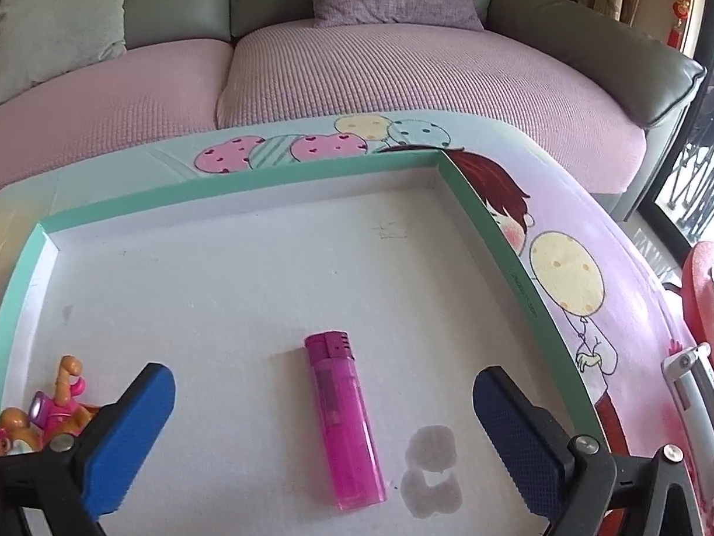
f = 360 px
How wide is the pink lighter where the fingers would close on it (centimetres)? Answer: roughly 2.0 centimeters
